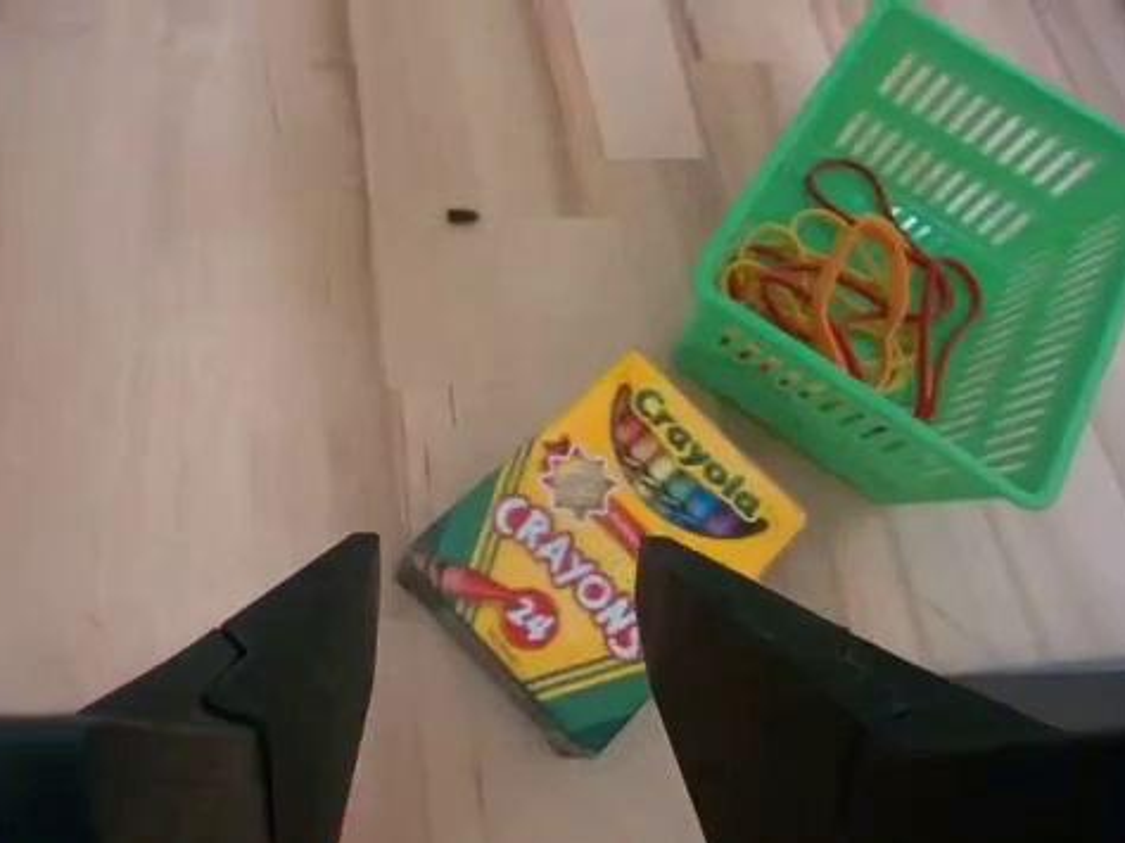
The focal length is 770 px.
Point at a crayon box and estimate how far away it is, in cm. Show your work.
Position in the image: (599, 552)
Edges: (486, 666), (720, 433)
Size in the image = √((720 − 486)² + (666 − 433)²) = 330 px
True size ≈ 9.8 cm
Distance from the camera = focal length × true size ÷ size in the image = 770 × 9.8 ÷ 330 = 22.9 cm
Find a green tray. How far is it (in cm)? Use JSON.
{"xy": [924, 262], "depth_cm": 28.7}
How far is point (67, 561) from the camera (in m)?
0.222
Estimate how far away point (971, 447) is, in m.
0.238
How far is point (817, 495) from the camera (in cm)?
25.7
